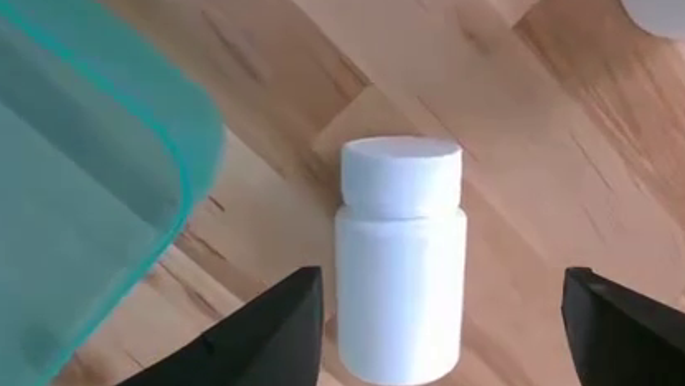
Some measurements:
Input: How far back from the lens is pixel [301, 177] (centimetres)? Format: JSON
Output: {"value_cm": 18.6}
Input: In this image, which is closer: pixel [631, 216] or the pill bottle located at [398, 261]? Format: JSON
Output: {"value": "pill bottle located at [398, 261]"}
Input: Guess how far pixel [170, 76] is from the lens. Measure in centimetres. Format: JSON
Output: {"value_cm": 17.9}
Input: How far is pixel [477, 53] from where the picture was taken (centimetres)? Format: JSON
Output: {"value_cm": 17.1}
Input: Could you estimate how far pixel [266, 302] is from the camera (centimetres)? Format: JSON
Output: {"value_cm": 8.9}
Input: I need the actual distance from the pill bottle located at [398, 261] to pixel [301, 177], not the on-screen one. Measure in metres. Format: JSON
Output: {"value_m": 0.052}
